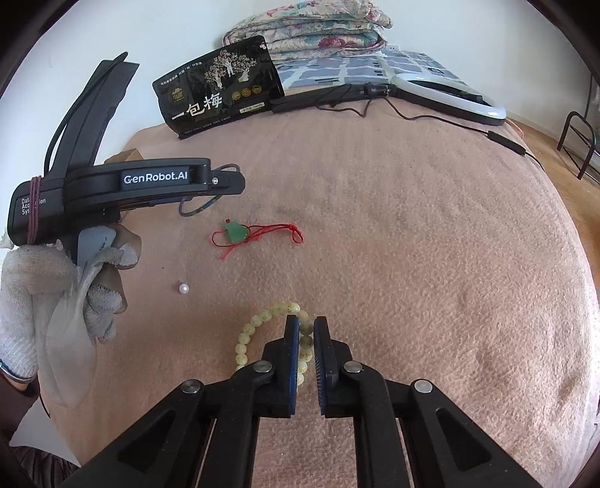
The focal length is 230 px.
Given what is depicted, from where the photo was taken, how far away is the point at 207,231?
0.684 feet

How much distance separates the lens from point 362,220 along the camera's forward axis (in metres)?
0.179

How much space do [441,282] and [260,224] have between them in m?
0.153

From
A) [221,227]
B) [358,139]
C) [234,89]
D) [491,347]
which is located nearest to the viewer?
[491,347]

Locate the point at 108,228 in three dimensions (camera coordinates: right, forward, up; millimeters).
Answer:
(-118, 104, 20)

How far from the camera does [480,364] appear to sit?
0.104 metres

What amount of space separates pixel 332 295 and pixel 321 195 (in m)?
0.097

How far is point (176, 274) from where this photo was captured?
18.8cm

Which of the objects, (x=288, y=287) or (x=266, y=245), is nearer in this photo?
(x=288, y=287)

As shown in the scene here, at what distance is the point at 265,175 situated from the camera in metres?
0.237

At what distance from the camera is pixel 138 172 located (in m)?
0.088

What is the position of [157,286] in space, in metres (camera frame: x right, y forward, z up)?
(-0.134, 0.185, -0.024)

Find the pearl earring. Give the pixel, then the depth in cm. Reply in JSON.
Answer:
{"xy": [184, 288], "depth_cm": 17.4}

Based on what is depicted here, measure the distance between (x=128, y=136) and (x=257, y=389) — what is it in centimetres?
80.3

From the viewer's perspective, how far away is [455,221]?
0.161 m

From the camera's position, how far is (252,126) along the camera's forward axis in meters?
0.326

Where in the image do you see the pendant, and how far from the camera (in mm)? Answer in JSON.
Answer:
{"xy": [234, 232], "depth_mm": 197}

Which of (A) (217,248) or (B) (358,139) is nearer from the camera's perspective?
(A) (217,248)

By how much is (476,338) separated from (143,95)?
37.51 inches
